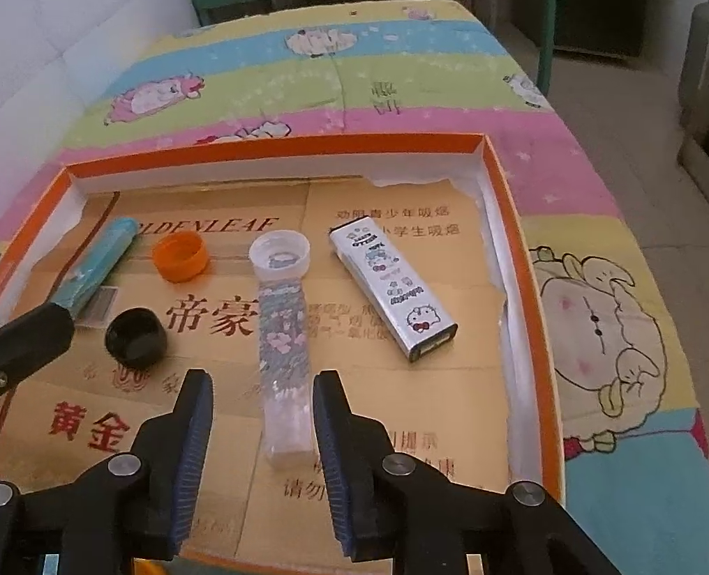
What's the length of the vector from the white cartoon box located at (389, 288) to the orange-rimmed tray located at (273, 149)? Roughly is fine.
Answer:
approximately 5 inches
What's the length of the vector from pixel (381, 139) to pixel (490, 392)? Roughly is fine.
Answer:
approximately 6 inches
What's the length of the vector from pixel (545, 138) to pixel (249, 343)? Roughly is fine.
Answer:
approximately 10 inches
